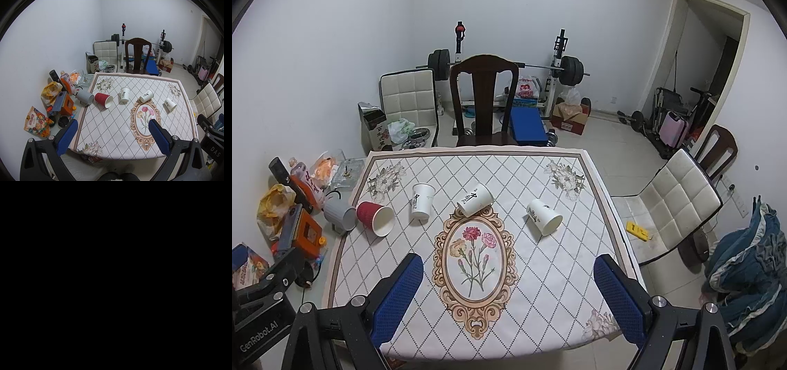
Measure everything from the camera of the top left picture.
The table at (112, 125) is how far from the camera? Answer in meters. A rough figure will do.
0.49 m.

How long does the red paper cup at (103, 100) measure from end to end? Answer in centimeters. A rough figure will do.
13 cm.

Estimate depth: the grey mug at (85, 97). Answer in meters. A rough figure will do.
0.55 m.

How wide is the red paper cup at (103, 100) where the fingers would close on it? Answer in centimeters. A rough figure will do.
7 cm.

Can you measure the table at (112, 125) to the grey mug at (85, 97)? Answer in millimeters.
246 mm.

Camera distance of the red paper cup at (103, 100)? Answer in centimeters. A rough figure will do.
52 cm.

